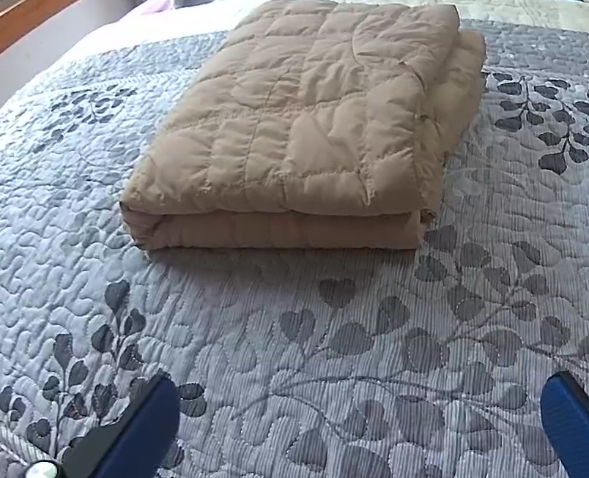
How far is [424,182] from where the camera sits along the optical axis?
243mm

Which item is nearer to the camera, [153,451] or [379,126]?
[153,451]

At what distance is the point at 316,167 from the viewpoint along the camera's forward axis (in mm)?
250

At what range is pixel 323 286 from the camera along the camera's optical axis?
0.28 metres

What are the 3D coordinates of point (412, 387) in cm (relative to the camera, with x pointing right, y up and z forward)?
(6.1, -7.9, 22.3)

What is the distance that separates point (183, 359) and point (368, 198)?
148 mm

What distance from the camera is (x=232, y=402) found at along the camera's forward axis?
0.24 metres

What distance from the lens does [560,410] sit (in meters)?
0.09

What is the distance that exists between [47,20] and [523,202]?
73.40 inches

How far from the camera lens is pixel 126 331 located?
0.952 feet

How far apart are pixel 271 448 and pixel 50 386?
17.1 cm

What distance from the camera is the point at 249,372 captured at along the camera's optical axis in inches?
9.90

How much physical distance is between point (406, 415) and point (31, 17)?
6.153ft

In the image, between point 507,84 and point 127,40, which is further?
point 127,40

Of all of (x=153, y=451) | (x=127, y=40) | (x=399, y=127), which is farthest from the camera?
(x=127, y=40)

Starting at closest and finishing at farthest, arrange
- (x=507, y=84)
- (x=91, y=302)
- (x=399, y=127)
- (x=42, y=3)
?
(x=399, y=127), (x=91, y=302), (x=507, y=84), (x=42, y=3)

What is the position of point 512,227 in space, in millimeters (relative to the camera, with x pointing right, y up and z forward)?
(147, 8, 279)

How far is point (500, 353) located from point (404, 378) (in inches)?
2.19

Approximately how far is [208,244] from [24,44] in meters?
1.65

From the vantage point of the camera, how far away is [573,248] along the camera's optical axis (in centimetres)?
25.5

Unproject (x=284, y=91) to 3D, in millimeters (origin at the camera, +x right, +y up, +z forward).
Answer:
(-9, 102, 300)

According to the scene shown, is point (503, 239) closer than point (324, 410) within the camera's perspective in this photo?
No

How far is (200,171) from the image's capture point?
0.904 feet
